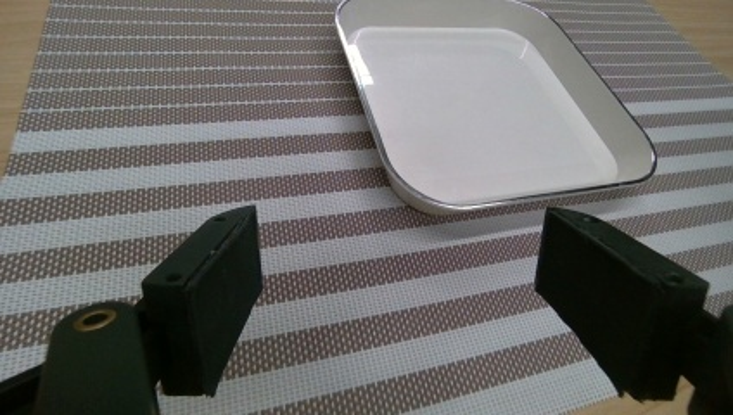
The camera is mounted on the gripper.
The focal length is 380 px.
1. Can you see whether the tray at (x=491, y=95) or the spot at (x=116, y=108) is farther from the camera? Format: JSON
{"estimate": "tray at (x=491, y=95)"}
